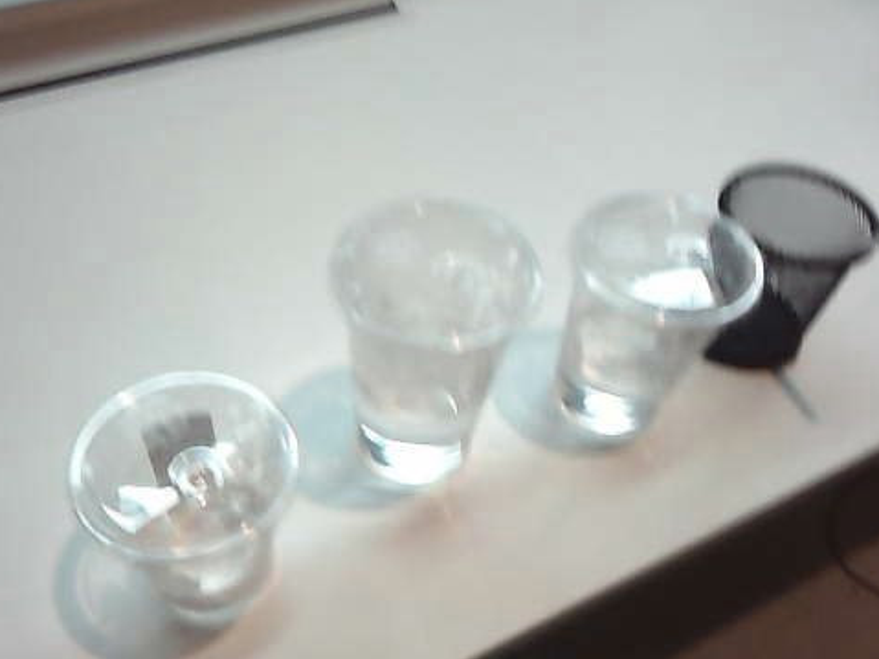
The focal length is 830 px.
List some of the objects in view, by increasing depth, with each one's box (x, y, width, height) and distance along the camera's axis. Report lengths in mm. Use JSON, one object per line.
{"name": "clear plastic cup", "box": [68, 373, 231, 253], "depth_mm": 365}
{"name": "clear plastic cup", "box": [330, 198, 211, 287], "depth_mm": 368}
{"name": "clear plastic cup", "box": [556, 195, 207, 244], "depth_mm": 419}

